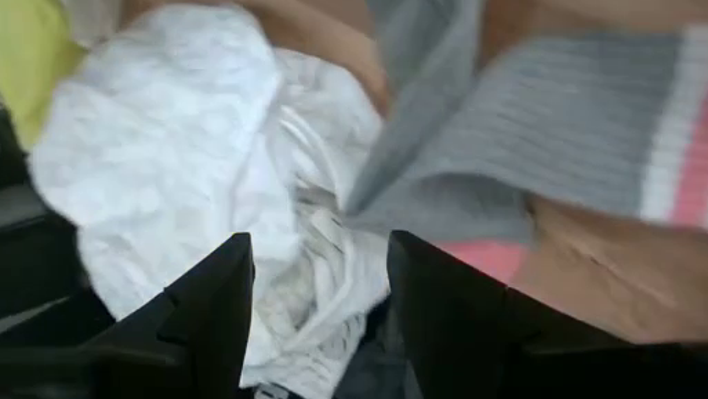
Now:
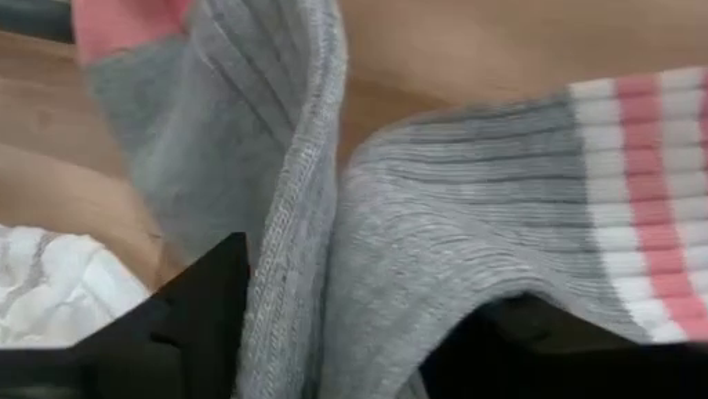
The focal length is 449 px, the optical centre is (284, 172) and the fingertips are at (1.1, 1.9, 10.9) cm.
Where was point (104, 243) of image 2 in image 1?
[355, 73]
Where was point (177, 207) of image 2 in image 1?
[397, 62]
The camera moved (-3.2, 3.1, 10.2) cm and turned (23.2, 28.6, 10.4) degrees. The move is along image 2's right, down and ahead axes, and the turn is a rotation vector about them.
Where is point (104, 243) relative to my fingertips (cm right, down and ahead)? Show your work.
Same point in image 1: (355, 73)
Lens distortion: small
Without the rotation = (355, 73) rotated by (-23.2, -28.6, -10.4) degrees = (119, 270)
Parallax in y = 270 − 243 = 27 px
Pixels from centre = 270 − 172 = 98 px
Depth = (focal length × move down − pixels from centre × move ahead) ÷ parallax = (449 × 3.1 − 98 × 10.2) ÷ 27 = (1391.9 − 999.6) ÷ 27 = 392.3 ÷ 27 = 14.5 cm
Right of the camera = (x − centre x) × depth ÷ focal length = (104 − 284) × 14.5 ÷ 449 = -5.8 cm
Down from the camera = (y − centre y) × depth ÷ focal length = (243 − 172) × 14.5 ÷ 449 = 2.3 cm
From the fingertips = (right, down, depth) − fingertips = (-5.8, 2.3, 14.5) − (1.1, 1.9, 10.9) = (-6.9, 0.4, 3.6) cm
Would the fingertips close on that exact spot? no
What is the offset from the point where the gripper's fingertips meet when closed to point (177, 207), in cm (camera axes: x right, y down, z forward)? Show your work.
Same point in image 1: (397, 62)
Lens distortion: small
Without the rotation = (397, 62) rotated by (-23.2, -28.6, -10.4) degrees = (161, 252)
Parallax in y = 252 − 207 = 45 px
Pixels from centre = 252 − 172 = 80 px
Depth = (focal length × move down − pixels from centre × move ahead) ÷ parallax = (449 × 3.1 − 80 × 10.2) ÷ 45 = (1391.9 − 816) ÷ 45 = 575.9 ÷ 45 = 12.8 cm
Right of the camera = (x − centre x) × depth ÷ focal length = (177 − 284) × 12.8 ÷ 449 = -3.1 cm
Down from the camera = (y − centre y) × depth ÷ focal length = (207 − 172) × 12.8 ÷ 449 = 1.0 cm
From the fingertips = (right, down, depth) − fingertips = (-3.1, 1.0, 12.8) − (1.1, 1.9, 10.9) = (-4.2, -0.9, 1.9) cm
Would the fingertips close on that exact spot? no
